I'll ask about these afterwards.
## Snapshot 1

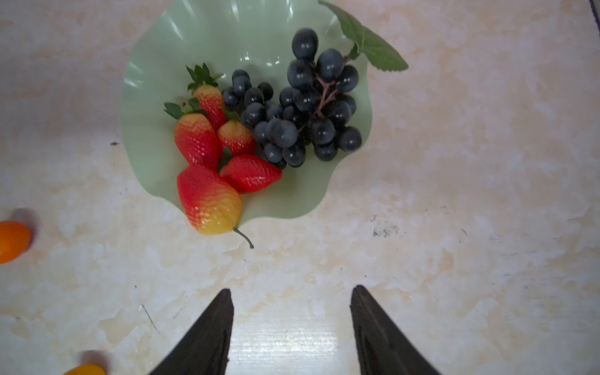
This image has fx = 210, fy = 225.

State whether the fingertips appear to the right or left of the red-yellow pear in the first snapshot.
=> right
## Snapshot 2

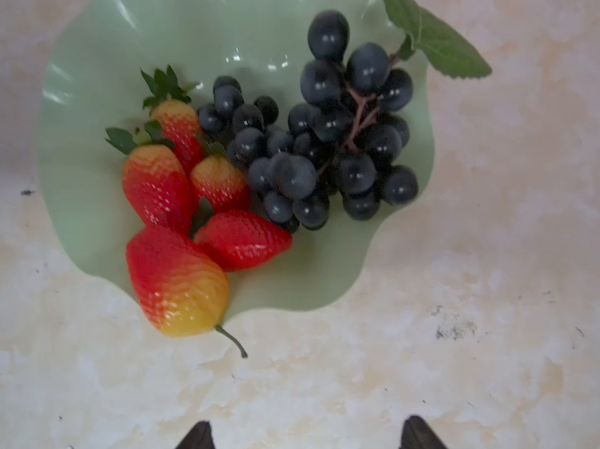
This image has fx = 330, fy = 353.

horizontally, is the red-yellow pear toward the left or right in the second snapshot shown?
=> left
